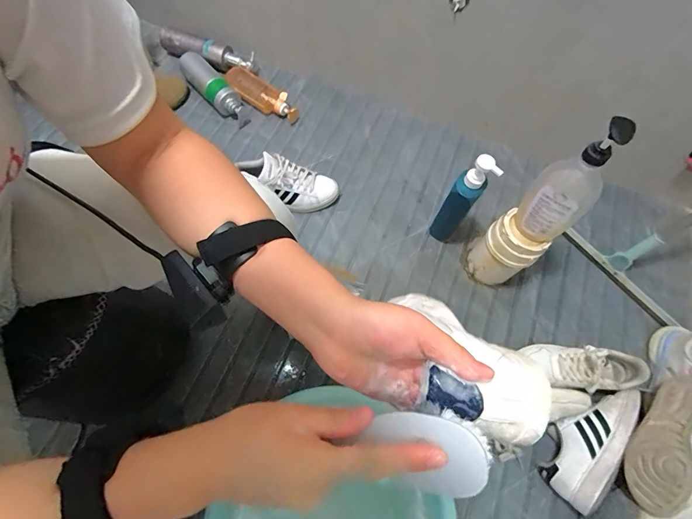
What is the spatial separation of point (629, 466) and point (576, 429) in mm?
92

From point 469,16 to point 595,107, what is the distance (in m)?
0.378

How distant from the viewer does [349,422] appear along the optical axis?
24.4cm

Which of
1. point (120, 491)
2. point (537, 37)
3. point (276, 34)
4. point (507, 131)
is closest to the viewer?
point (120, 491)

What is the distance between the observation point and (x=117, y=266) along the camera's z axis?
0.413m

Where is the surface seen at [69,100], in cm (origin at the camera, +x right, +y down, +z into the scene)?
(-18.7, -10.8, 23.8)

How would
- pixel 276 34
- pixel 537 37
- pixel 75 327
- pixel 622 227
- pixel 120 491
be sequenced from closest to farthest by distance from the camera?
pixel 120 491 → pixel 75 327 → pixel 537 37 → pixel 622 227 → pixel 276 34

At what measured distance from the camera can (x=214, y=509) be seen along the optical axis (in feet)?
1.806

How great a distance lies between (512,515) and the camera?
66.3 cm

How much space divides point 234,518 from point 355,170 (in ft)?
2.572

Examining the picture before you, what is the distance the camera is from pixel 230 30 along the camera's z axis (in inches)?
46.01

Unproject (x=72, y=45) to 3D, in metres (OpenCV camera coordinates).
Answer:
(-0.174, -0.136, 0.224)

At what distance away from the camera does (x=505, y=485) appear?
68.2 cm

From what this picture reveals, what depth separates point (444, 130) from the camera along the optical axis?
977 millimetres

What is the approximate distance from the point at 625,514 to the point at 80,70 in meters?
0.926

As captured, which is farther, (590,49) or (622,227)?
(622,227)

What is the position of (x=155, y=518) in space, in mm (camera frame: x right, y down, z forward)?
(-128, 175, 237)

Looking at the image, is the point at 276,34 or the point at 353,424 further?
the point at 276,34

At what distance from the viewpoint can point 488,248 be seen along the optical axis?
752mm

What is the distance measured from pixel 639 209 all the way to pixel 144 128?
3.630 feet

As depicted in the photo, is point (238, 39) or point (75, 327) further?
point (238, 39)

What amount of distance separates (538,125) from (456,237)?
395 mm

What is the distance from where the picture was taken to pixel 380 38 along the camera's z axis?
99.0cm
